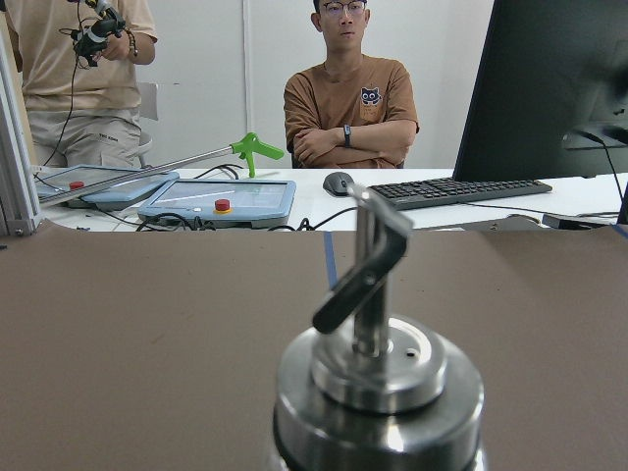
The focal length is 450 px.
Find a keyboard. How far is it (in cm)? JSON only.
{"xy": [462, 189], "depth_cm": 107.1}
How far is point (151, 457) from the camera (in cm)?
28.3
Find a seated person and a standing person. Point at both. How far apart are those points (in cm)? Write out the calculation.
Seated person: pixel (350, 109), depth ≈ 150.4 cm
Standing person: pixel (82, 78), depth ≈ 150.0 cm
Offset across the image ≈ 89.3 cm
Depth offset = 150.4 - 150.0 = 0.4 cm
Distance = √(offset across the image² + depth offset²) = √(89.3² + 0.4²) = 89.3 cm
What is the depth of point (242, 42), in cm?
229.4
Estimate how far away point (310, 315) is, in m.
0.43
